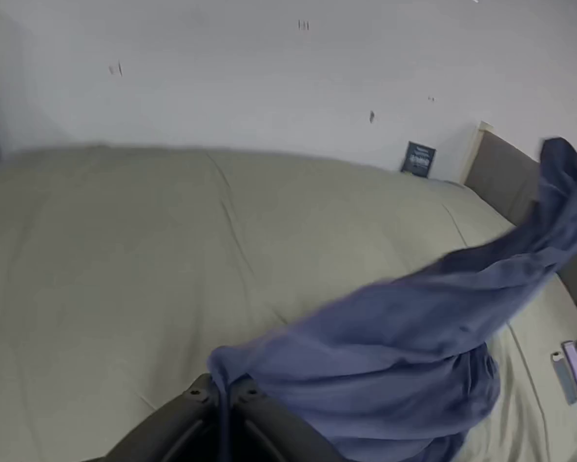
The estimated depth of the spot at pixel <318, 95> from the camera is 0.998 meters.
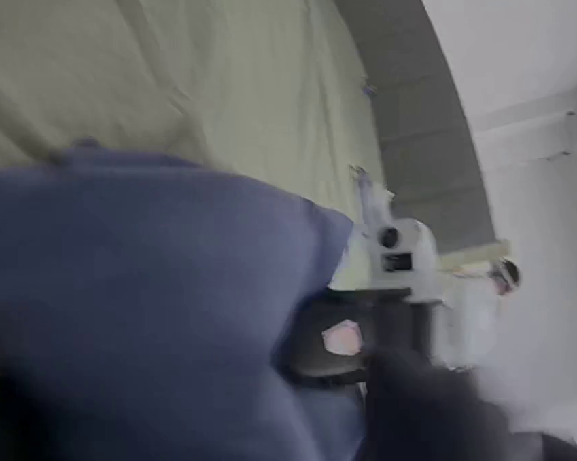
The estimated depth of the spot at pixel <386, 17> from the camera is 1.053 meters.
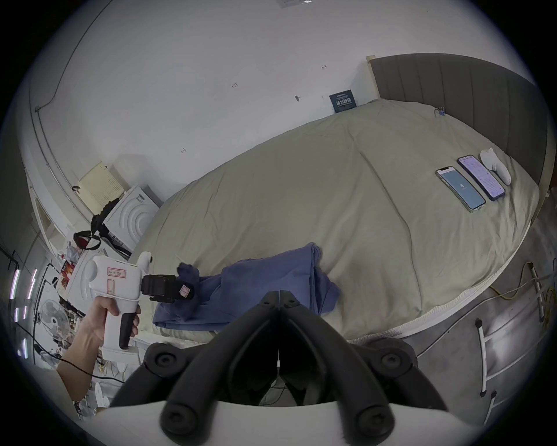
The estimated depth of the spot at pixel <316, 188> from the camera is 0.429 meters.
